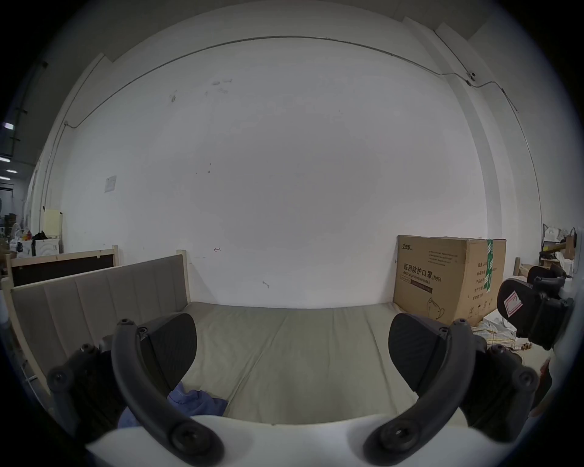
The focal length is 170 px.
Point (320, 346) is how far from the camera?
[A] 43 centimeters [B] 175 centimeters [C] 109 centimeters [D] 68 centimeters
D
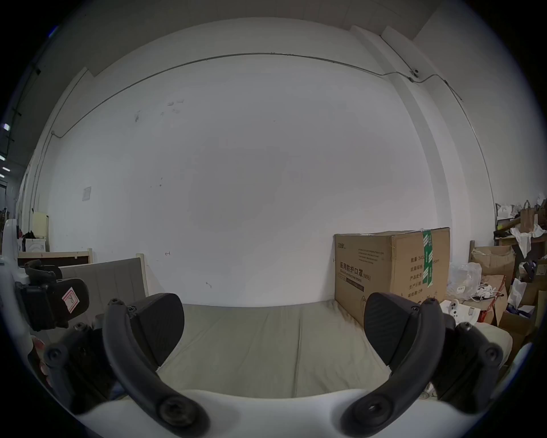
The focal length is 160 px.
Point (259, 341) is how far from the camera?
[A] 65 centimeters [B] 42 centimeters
A
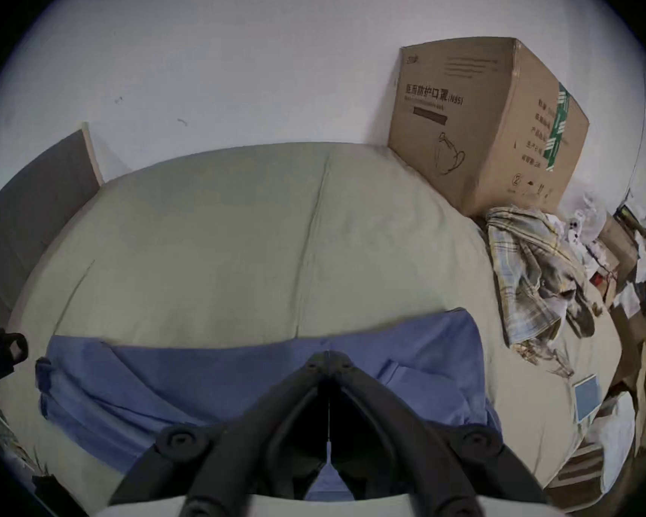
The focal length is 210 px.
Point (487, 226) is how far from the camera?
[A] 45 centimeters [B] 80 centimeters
A
